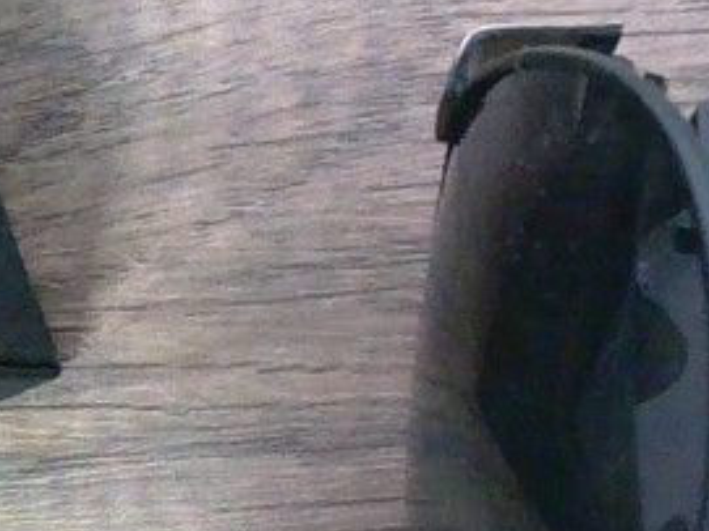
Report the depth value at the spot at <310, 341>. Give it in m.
0.102 metres.
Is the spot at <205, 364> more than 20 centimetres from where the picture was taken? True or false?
False.
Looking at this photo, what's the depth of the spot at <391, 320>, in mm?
101 millimetres.
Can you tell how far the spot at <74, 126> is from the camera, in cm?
10.9 centimetres.
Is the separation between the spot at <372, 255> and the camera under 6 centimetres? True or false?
False.
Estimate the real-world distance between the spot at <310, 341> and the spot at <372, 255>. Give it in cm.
1.1 centimetres.
